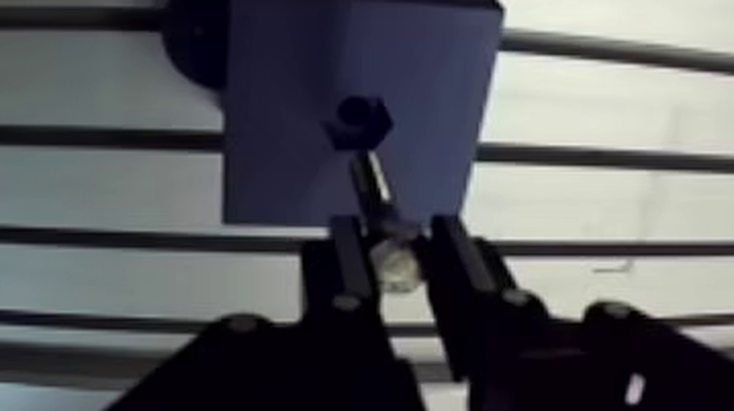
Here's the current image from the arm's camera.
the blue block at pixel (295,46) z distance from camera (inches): 8.1
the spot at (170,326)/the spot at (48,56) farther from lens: spot at (170,326)
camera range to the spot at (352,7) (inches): 8.0
